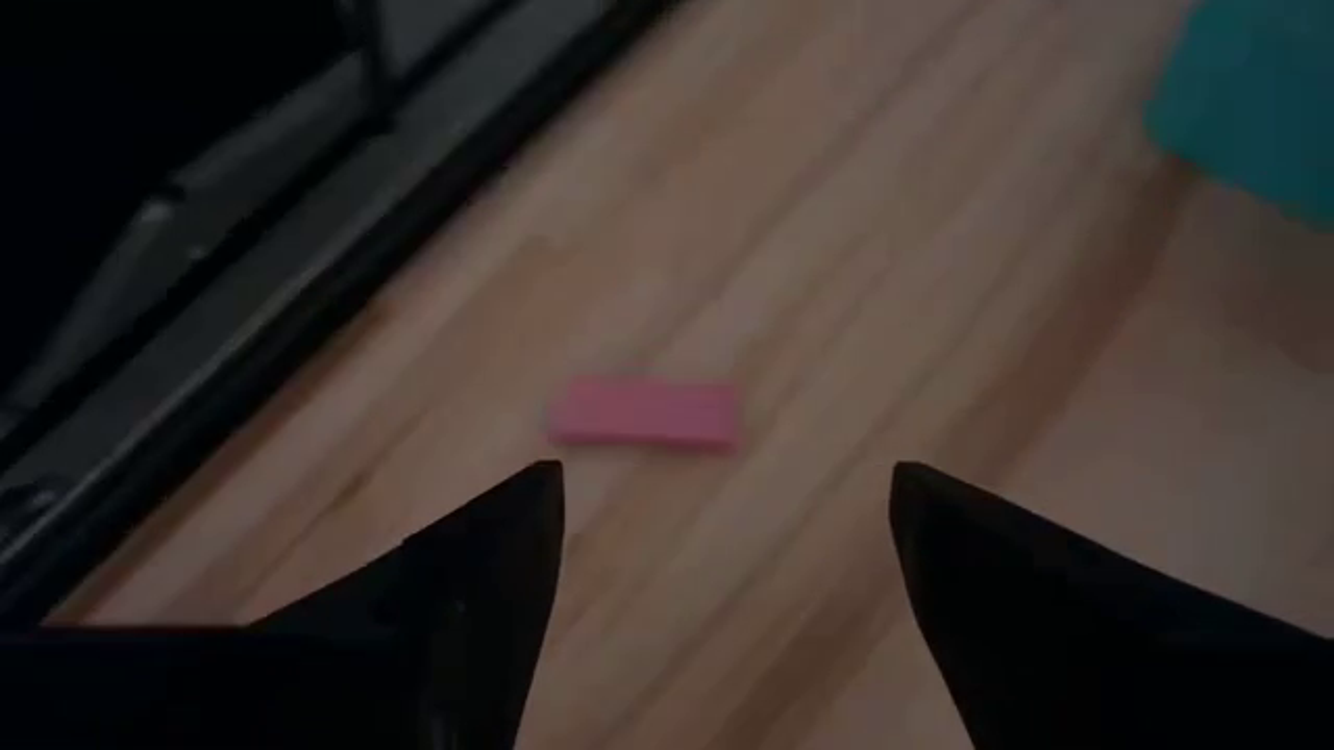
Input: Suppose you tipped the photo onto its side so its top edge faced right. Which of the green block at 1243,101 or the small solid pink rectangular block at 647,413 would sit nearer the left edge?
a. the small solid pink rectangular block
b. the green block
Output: a. the small solid pink rectangular block
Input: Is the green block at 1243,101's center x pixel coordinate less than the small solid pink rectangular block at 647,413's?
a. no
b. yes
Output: a. no
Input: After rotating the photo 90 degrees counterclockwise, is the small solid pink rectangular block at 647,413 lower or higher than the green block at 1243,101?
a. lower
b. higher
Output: a. lower
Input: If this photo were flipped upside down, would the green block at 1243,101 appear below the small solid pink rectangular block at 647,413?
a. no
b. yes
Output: b. yes
